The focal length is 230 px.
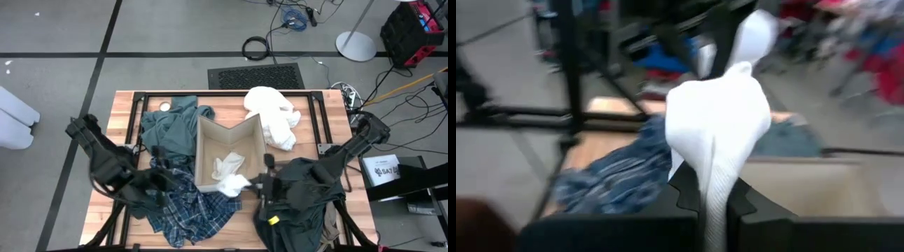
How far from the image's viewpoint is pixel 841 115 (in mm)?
2852

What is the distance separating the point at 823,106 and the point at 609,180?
3264 millimetres

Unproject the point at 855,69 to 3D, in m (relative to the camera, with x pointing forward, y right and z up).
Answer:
(3.190, 2.469, 0.796)

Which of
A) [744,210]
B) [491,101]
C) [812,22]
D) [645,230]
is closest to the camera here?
[645,230]

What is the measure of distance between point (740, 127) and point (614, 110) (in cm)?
67.7

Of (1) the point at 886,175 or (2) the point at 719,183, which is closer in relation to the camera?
(2) the point at 719,183

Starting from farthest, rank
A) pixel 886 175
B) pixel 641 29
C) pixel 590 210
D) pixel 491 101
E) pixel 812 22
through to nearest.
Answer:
pixel 812 22
pixel 886 175
pixel 491 101
pixel 590 210
pixel 641 29

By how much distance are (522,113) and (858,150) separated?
280.4 cm

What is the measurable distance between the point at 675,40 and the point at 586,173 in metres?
0.332

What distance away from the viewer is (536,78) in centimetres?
219.3

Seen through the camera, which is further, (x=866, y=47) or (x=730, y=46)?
(x=866, y=47)

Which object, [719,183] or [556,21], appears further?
[556,21]

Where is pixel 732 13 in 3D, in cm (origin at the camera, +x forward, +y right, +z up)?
(26.3, 6.0, 13.0)

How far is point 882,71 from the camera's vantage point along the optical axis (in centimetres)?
278.3

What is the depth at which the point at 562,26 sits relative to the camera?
46.0 centimetres

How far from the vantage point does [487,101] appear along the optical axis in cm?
59.3

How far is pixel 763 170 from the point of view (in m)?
0.336

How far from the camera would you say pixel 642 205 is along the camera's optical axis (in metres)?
0.407

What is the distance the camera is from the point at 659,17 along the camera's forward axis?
0.259 meters

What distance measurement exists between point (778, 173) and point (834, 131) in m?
2.673

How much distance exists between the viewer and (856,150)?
2.284 metres

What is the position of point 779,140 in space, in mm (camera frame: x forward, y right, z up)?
(480, 210, -31)

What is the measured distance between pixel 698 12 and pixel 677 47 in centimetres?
4.7
